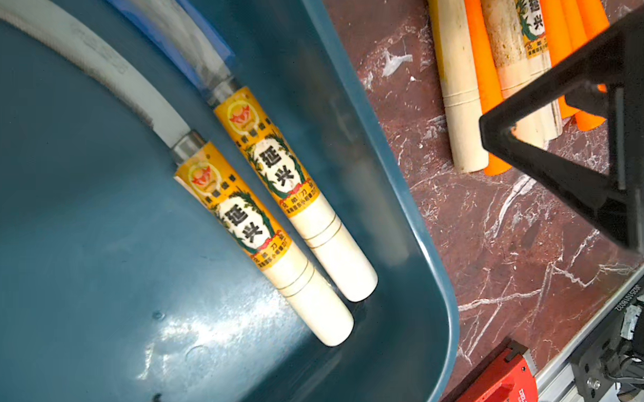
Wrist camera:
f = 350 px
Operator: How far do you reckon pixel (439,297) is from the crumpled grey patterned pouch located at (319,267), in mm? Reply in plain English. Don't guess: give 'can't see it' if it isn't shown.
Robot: can't see it
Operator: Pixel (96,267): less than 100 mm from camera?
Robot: no
